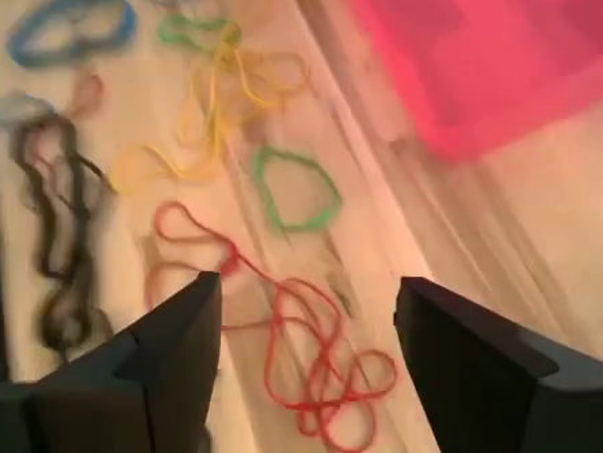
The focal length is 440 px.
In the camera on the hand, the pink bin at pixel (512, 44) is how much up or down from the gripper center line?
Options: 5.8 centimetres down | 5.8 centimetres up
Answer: 5.8 centimetres up
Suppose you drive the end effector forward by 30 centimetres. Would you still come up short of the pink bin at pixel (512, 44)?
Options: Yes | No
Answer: No
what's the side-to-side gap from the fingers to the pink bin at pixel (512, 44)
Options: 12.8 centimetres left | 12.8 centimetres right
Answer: 12.8 centimetres right
